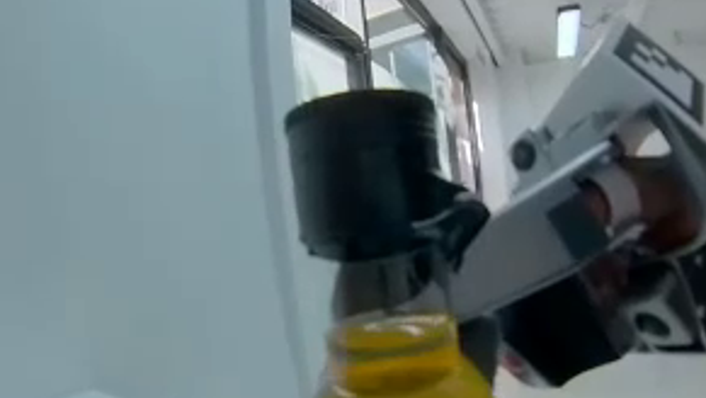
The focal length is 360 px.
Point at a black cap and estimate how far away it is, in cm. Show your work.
Position in the image: (362, 149)
Opposite edges: (361, 90), (385, 256)
Apparent size = √((385 − 361)² + (256 − 90)²) = 168 px
Real size ≈ 3.8 cm
Depth = focal length × real size ÷ apparent size = 360 × 3.8 ÷ 168 = 8.1 cm
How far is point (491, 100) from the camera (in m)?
3.468
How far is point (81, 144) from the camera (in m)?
0.418
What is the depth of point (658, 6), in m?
2.535
